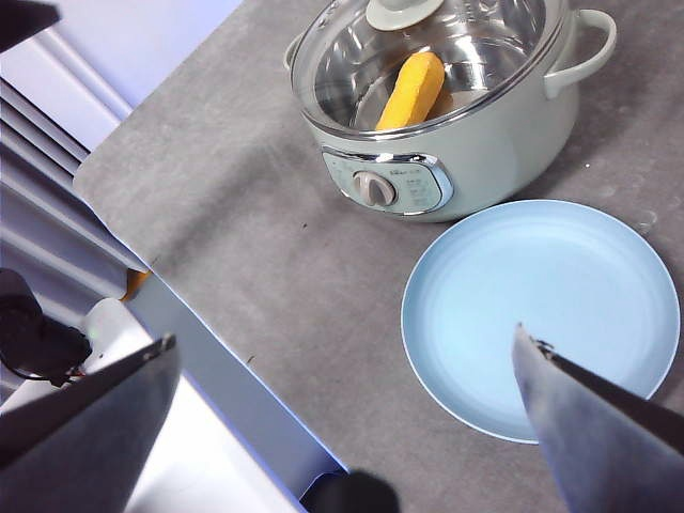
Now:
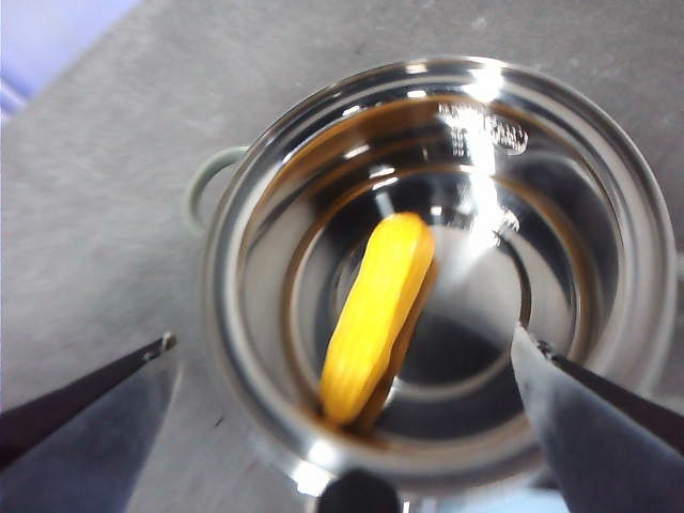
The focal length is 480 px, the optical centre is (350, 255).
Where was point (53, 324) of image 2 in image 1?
[192, 196]
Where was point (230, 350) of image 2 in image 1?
[313, 111]
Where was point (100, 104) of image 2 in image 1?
[215, 71]
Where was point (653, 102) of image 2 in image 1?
out of view
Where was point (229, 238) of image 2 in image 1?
[310, 67]
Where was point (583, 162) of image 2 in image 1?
out of view
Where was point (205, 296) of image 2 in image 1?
[297, 92]
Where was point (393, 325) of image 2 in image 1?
[416, 110]
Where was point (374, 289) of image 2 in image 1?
[402, 92]
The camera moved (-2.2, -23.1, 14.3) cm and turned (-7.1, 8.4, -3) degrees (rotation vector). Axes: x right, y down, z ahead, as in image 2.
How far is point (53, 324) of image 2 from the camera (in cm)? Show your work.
Match in image 1: (192, 196)
Lens distortion: small
With the camera's turn undone = (192, 196) rotated by (7.1, -8.4, 3) degrees = (109, 118)
Disparity in y = 118 − 324 = -206 px
Pixels from centre = 118 − 255 = -137 px
Depth = (focal length × move down − pixels from centre × move ahead) / disparity = (480 × (-23.1) − (-137) × 14.3) / (-206) = (-11088 − (-1959.1)) / (-206) = -9128.9 / (-206) = 44.3 cm
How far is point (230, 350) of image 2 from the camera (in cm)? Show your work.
Match in image 1: (313, 111)
Lens distortion: small
With the camera's turn undone = (313, 111) rotated by (7.1, -8.4, 3) degrees = (247, 35)
Disparity in y = 35 − 350 = -315 px
Pixels from centre = 35 − 255 = -220 px
Depth = (focal length × move down − pixels from centre × move ahead) / disparity = (480 × (-23.1) − (-220) × 14.3) / (-315) = (-11088 − (-3146)) / (-315) = -7942 / (-315) = 25.2 cm
